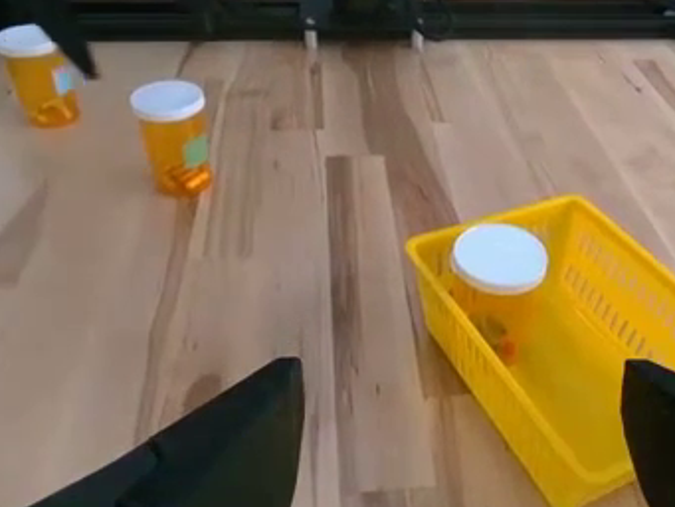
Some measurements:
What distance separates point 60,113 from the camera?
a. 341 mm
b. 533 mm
b.
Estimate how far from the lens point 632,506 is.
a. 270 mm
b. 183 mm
a.
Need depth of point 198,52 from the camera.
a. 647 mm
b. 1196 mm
a.
